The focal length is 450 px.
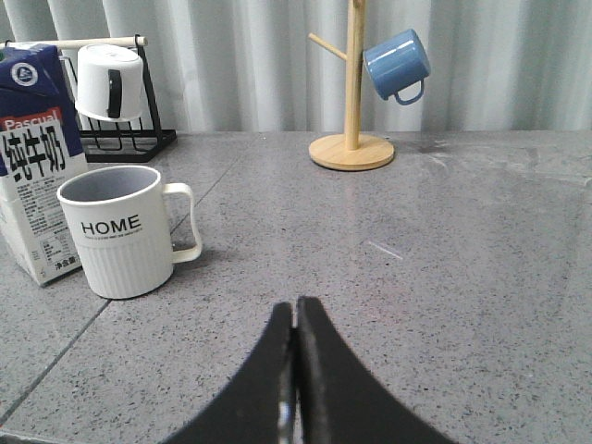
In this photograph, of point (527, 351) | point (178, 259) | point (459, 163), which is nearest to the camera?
point (527, 351)

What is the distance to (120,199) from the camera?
355mm

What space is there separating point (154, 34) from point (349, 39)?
1.265 feet

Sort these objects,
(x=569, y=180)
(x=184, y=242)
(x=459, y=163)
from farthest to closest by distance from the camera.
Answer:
(x=459, y=163), (x=569, y=180), (x=184, y=242)

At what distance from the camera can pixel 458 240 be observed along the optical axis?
45.6 cm

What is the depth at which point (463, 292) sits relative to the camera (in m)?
0.38

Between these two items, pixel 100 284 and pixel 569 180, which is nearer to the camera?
pixel 100 284

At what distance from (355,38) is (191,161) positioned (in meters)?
0.30

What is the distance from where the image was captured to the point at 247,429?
0.06 m

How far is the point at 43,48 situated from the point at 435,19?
0.57m

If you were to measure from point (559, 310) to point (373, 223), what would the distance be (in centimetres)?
19.5

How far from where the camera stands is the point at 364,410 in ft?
0.22

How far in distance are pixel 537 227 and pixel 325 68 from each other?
44.0 cm

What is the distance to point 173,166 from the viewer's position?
69.4 cm

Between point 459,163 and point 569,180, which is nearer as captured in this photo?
point 569,180

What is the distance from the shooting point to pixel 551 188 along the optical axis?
1.806 ft

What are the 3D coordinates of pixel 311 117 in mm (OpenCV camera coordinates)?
(33, -171, 828)

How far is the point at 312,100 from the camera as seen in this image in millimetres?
814

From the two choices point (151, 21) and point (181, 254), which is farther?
point (151, 21)

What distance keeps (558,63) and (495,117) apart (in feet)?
0.39

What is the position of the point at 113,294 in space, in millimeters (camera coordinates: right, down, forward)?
(-155, 72, 394)

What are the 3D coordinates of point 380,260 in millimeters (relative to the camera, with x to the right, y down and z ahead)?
(83, 46, 431)

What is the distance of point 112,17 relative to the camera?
2.541ft
